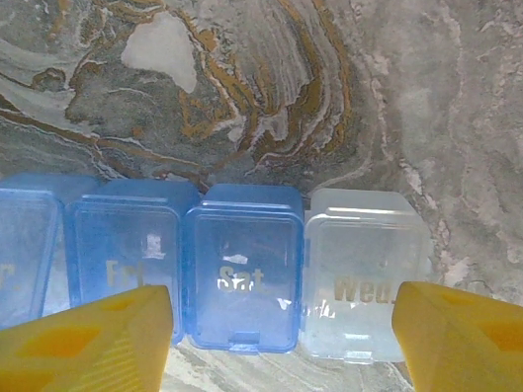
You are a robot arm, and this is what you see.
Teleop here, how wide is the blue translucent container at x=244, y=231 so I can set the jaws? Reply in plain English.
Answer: Maybe 2.7 centimeters.
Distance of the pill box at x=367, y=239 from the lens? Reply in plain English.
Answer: 9.0 centimeters from the camera.
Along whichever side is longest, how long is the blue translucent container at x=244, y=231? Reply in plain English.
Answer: About 4.2 centimeters, I think.
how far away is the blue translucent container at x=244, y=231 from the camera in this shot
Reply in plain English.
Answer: Estimated at 9.0 centimeters.
